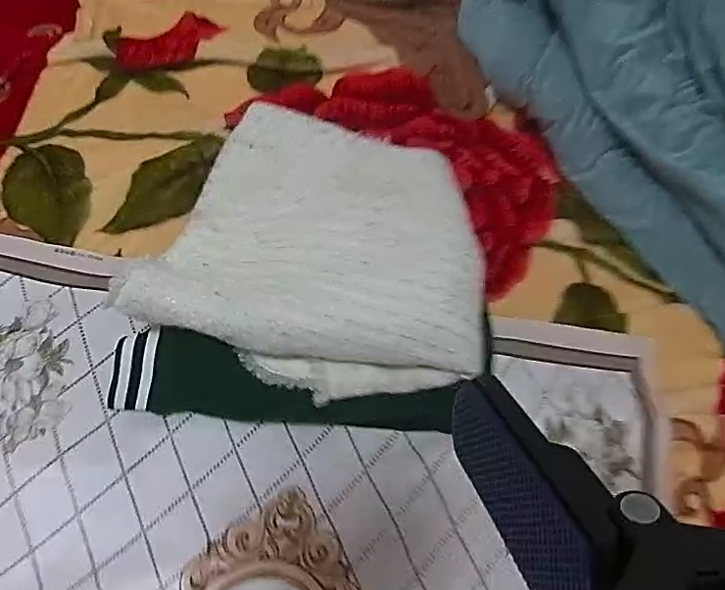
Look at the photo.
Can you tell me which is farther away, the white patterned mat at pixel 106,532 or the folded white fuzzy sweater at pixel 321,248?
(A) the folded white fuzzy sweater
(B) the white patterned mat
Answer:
A
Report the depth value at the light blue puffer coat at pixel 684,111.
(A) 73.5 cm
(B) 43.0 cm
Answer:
A
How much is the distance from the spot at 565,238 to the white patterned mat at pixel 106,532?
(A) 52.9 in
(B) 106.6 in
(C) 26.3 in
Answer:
C
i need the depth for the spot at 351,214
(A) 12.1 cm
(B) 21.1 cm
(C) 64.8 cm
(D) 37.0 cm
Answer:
C
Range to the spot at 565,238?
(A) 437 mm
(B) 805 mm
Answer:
B
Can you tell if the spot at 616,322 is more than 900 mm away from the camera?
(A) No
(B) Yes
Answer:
A
